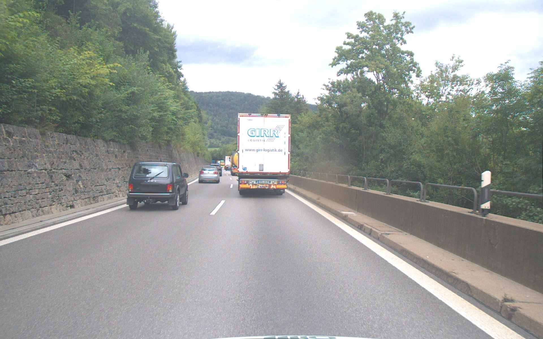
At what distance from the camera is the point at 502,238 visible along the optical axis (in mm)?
6369

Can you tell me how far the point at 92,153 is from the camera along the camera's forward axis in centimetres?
1788

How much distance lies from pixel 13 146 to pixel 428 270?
35.1 feet

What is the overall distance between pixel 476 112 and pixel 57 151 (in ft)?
46.9

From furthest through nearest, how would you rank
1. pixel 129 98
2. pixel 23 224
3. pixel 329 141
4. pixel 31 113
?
pixel 329 141, pixel 129 98, pixel 31 113, pixel 23 224

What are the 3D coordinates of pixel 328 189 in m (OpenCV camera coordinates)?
(2.42, 1.01, 20.93)

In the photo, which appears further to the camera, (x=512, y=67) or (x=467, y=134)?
(x=467, y=134)

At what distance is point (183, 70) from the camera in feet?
248

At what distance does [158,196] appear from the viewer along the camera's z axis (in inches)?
561

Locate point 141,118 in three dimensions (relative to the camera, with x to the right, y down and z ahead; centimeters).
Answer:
(-701, -239, 2379)

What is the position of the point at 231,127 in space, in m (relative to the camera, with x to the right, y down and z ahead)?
(-2.06, -1.72, 21.21)

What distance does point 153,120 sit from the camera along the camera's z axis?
2977 cm

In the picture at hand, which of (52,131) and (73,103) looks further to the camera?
(73,103)

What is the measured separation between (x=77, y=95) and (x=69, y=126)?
109cm

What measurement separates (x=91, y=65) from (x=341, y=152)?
27.0 m

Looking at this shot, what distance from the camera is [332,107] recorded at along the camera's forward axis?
133 feet

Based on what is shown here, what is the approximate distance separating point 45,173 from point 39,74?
283cm

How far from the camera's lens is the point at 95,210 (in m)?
15.4

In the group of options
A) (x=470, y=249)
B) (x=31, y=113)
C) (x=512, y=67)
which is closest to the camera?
(x=470, y=249)

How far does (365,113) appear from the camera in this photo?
3673 centimetres

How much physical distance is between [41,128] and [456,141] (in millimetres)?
16355

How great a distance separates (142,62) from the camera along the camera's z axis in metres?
24.5

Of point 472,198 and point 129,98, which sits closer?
point 472,198
